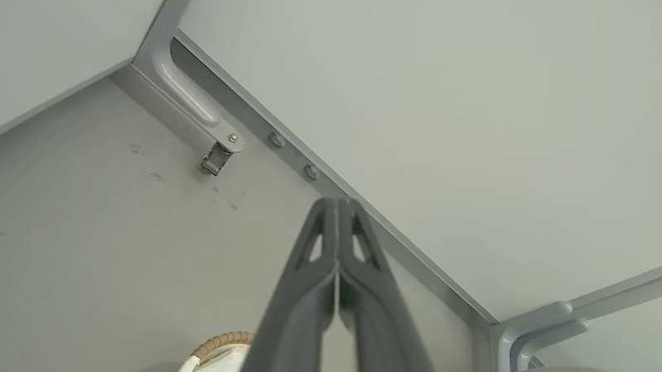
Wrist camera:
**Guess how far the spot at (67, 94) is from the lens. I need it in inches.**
19.7

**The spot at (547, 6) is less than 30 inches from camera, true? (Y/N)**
Y

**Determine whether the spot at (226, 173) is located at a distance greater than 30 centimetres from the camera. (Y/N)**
Y

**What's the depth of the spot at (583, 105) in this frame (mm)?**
606

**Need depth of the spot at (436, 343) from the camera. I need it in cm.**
86.6

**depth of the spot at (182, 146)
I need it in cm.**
67.4

